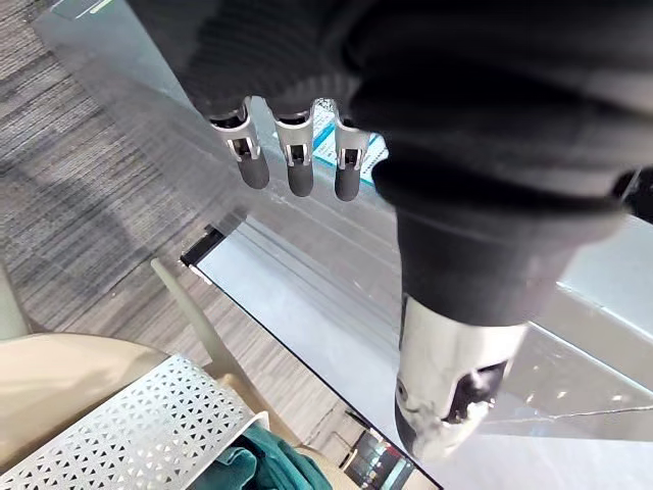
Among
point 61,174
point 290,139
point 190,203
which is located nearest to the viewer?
point 290,139

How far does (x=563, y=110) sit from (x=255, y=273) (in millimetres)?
773

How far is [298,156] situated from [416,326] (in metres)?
0.10

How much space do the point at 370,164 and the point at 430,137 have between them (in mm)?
194

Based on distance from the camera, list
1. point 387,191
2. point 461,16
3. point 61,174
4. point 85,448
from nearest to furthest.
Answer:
point 461,16 → point 387,191 → point 85,448 → point 61,174

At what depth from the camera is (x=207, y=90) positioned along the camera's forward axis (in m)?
0.07

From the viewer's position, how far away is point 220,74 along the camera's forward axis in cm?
6.8

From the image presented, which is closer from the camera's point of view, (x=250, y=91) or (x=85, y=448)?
(x=250, y=91)

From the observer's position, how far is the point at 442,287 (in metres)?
0.07

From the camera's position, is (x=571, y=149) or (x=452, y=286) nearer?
(x=571, y=149)

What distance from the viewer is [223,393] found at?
381 millimetres

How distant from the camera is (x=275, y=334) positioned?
2.262ft

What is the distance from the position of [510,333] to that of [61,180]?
72.0 centimetres

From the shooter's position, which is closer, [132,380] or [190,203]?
[132,380]

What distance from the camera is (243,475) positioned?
1.144ft

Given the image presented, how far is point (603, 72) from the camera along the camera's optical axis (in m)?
0.04

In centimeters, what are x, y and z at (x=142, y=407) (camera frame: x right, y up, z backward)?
(-21.4, -17.2, -34.5)

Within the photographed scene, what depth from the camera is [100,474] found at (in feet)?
0.97

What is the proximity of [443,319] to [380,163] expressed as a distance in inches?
1.67

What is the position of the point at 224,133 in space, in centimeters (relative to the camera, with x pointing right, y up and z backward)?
(-4.0, 4.5, -11.4)

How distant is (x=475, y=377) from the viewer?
87 millimetres

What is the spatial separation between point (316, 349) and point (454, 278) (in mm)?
609

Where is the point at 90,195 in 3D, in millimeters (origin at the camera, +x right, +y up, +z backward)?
(-464, 113, -589)
